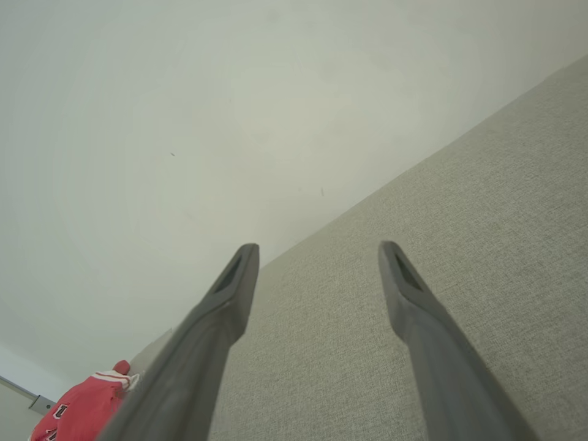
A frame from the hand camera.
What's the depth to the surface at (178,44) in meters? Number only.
0.568
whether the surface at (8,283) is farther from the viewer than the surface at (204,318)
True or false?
True
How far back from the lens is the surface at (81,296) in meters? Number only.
0.879
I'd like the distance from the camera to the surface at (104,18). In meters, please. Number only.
0.563
